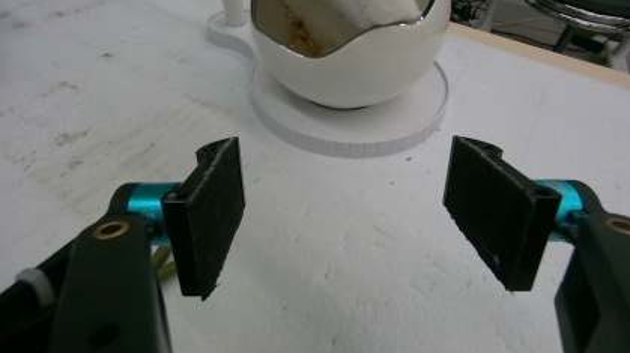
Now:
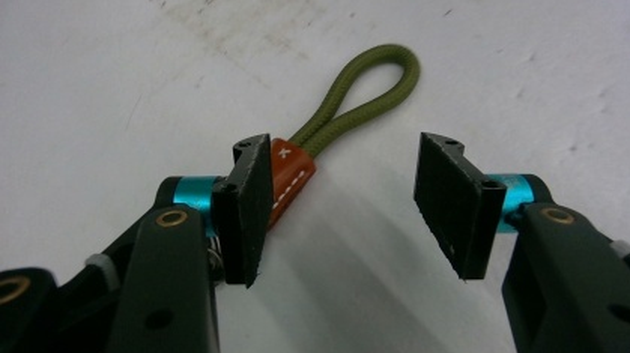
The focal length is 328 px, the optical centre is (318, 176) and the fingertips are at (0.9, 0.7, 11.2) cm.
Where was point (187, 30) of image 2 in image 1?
[47, 190]
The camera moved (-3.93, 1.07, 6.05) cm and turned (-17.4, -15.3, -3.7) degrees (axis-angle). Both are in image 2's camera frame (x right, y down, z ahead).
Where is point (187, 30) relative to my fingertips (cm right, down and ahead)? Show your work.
In image 1: (47, 190)
Lens distortion: small
Corrected for the turn = (47, 190) rotated by (17.4, 15.3, 3.7) degrees = (166, 81)
Disparity in y = 81 - 30 = 51 px
Pixels from centre = 81 - 176 = -95 px
Depth = (focal length * move down - pixels from centre * move ahead) / disparity = (328 * 1.07 - (-95) * 6.05) / 51 = (350.96 - (-574.75)) / 51 = 925.71 / 51 = 18.2 cm
Right of the camera = (x - centre x) * depth / focal length = (187 - 318) * 18.2 / 328 = -7.3 cm
Down from the camera = (y - centre y) * depth / focal length = (30 - 176) * 18.2 / 328 = -8.1 cm
From the fingertips = (right, down, depth) - fingertips = (-7.3, -8.1, 18.2) - (0.9, 0.7, 11.2) = (-8.2, -8.8, 7.0) cm
Would closing now pinch that exact spot? no
